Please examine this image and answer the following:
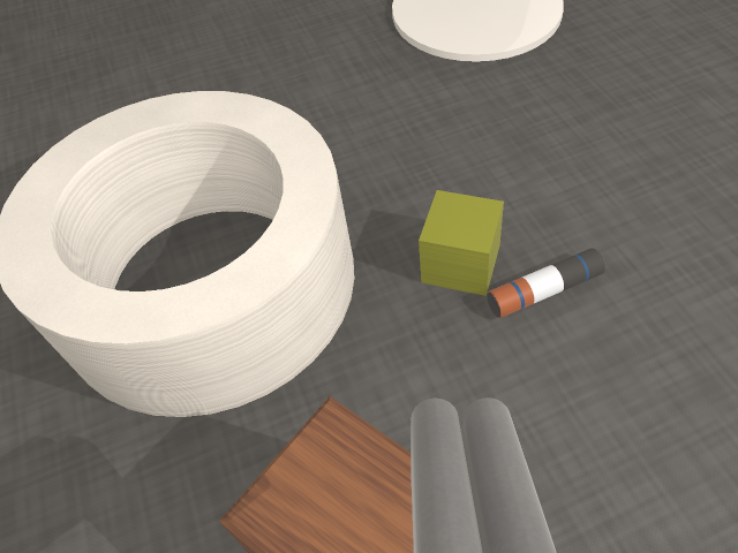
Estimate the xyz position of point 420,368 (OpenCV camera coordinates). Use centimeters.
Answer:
(1.8, 3.2, 23.0)

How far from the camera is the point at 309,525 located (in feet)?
0.51

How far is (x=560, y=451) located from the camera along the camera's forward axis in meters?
0.21

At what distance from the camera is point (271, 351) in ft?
0.70

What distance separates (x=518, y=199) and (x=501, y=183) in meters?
0.01

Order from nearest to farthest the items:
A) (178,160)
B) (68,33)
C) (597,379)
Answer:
(597,379) → (178,160) → (68,33)

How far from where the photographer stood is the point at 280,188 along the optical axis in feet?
0.82

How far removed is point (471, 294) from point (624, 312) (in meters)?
0.06

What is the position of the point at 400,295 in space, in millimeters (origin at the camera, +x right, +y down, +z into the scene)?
(12, 7, 249)

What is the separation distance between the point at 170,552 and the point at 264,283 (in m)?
0.09

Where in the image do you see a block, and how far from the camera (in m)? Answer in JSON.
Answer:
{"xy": [329, 492], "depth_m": 0.159}

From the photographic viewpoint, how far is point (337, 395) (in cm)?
22.7

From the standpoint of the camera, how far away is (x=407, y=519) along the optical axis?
0.501 ft

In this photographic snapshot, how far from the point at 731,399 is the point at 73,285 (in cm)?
21.1

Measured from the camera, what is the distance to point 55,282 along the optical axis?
0.677ft

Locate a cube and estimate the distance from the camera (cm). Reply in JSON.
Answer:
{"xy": [460, 242], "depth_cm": 22.9}

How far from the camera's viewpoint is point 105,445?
8.86 inches

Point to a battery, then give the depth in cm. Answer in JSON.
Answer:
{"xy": [546, 282], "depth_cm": 23.4}

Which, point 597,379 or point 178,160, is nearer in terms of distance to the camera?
point 597,379

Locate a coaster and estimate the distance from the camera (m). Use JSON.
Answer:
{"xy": [476, 27], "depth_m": 0.341}
